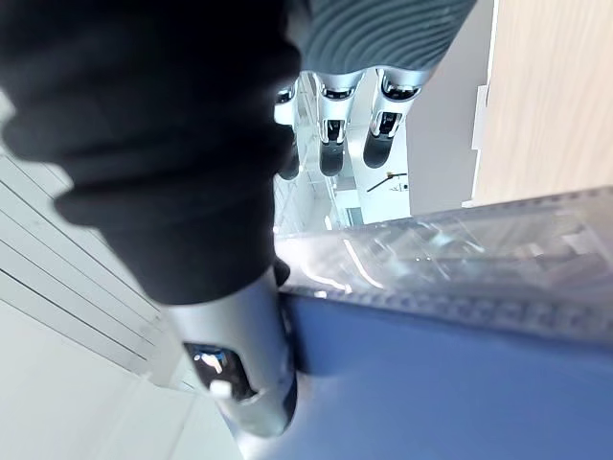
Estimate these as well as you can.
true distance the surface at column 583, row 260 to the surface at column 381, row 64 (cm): 7.6
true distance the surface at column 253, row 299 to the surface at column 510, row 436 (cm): 8.0
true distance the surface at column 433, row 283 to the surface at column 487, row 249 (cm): 2.1
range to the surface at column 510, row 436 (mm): 79
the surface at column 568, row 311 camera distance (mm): 61
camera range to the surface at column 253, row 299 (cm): 7.2
